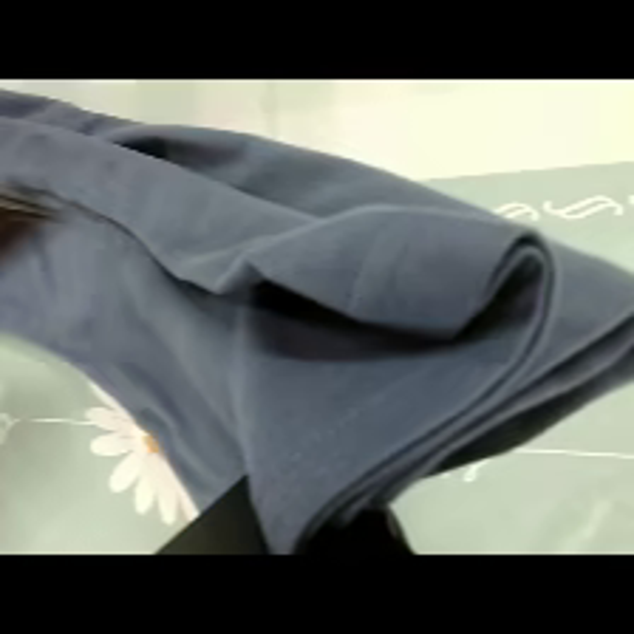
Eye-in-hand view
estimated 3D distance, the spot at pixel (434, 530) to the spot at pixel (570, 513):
2.8 inches
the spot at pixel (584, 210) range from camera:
12.0 inches
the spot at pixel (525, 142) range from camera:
12.2 inches
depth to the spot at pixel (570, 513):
13.1 inches
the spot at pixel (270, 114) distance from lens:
13.9 inches
